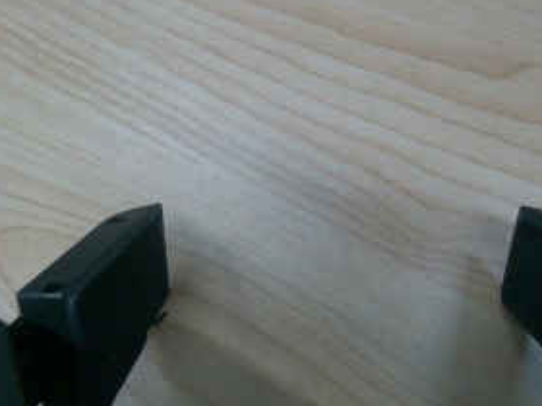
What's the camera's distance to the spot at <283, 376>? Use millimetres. 93 millimetres or so.
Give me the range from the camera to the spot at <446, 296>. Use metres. The depth is 0.099 metres.
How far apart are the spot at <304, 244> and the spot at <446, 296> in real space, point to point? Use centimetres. Straight line: 3.7 centimetres.
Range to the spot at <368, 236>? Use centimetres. The spot at <368, 236> sits about 10.8 centimetres away.
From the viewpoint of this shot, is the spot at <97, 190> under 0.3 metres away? Yes
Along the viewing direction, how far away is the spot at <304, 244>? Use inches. 4.2 inches.
